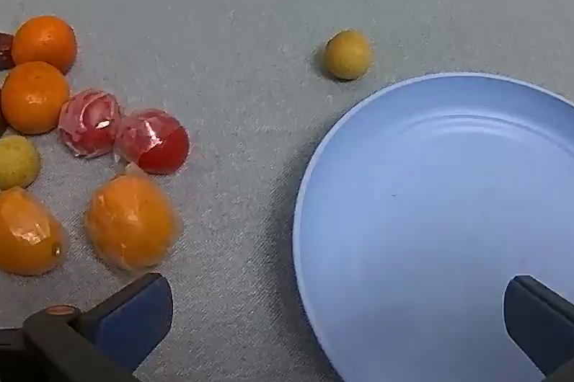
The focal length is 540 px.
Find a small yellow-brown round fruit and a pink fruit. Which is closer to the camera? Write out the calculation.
Small yellow-brown round fruit: at (347, 54), depth: about 29.6 cm
Pink fruit: at (90, 116), depth: about 23.7 cm
Compare the depths: 23.7 < 29.6
Closer to the camera: pink fruit
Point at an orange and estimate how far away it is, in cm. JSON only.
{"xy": [34, 90], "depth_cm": 23.4}
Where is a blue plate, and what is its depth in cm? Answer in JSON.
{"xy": [451, 184], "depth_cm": 26.5}
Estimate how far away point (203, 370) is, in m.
0.20
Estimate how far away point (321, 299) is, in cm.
21.2
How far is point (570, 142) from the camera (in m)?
0.28
